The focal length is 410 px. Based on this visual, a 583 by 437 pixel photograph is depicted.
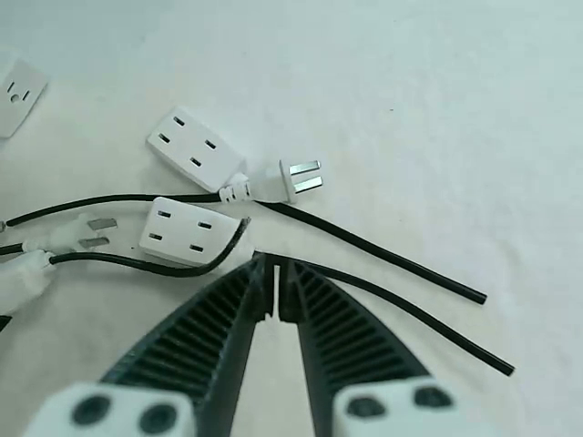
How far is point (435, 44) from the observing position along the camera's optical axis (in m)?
0.246

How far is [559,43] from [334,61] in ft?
0.426

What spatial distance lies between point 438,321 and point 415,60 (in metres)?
0.150

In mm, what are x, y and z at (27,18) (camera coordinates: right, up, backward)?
(-190, 141, -286)

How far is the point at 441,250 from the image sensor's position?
210 millimetres

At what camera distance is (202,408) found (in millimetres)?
76

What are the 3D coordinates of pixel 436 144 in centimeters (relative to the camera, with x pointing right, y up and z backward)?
(7.6, 4.1, -22.7)

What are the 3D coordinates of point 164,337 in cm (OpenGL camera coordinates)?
(-3.1, -2.7, -9.5)

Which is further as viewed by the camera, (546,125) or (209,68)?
(209,68)

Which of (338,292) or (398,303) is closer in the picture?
(338,292)

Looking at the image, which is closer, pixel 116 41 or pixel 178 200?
pixel 178 200

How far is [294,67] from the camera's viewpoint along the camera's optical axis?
25.1 centimetres

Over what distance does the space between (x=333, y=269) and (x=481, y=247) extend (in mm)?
75

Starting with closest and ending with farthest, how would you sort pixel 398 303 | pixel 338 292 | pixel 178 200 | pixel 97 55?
pixel 338 292, pixel 398 303, pixel 178 200, pixel 97 55

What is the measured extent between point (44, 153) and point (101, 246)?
74mm

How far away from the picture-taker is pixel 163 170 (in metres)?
0.239

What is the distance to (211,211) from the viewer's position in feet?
0.704

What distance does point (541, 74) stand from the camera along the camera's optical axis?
23.3 centimetres

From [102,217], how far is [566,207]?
249 mm

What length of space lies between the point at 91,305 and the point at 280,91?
16.0 centimetres

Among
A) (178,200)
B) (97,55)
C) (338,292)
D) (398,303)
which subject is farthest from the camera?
(97,55)

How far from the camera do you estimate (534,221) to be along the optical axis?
8.27 inches

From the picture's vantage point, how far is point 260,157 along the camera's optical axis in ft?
0.773
